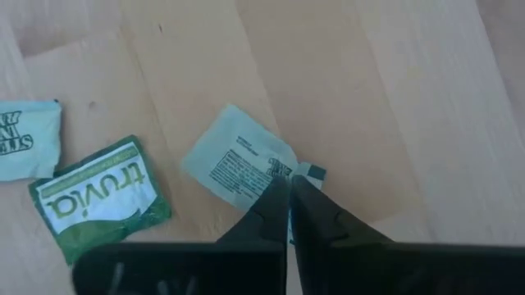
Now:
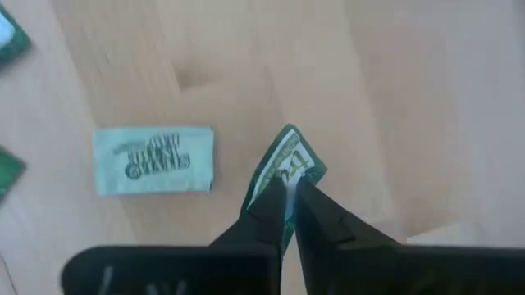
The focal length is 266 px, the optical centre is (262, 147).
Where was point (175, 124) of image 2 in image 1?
[18, 98]
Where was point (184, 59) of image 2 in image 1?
[26, 21]
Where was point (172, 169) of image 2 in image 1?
[12, 151]
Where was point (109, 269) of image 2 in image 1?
on the gripper
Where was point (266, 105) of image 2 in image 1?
[122, 72]
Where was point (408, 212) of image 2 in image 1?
hidden
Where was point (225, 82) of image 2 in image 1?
[75, 47]
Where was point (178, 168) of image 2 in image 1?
[18, 150]
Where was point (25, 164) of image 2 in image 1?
out of view
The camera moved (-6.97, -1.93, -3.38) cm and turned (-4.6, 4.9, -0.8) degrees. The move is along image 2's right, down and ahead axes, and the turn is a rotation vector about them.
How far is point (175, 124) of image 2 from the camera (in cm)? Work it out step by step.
In image 1: (18, 98)
Lens distortion: small
With the camera's turn undone = (18, 98) rotated by (4.6, -4.9, 0.8) degrees = (-32, 66)
Disparity in x = -32 - 175 = -207 px
Pixels from centre = -32 - 262 = -294 px
Depth = (focal length · move right - pixels from centre · move ahead) / disparity = (266 · (-6.97) - (-294) · (-3.38)) / (-207) = (-1854.02 - 993.72) / (-207) = -2847.74 / (-207) = 13.8 cm
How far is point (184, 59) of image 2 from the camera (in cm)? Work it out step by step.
In image 1: (26, 21)
Lens distortion: small
With the camera's turn undone = (26, 21) rotated by (4.6, -4.9, 0.8) degrees = (-29, -23)
Disparity in x = -29 - 184 = -213 px
Pixels from centre = -29 - 262 = -291 px
Depth = (focal length · move right - pixels from centre · move ahead) / disparity = (266 · (-6.97) - (-291) · (-3.38)) / (-213) = (-1854.02 - 983.58) / (-213) = -2837.6 / (-213) = 13.3 cm
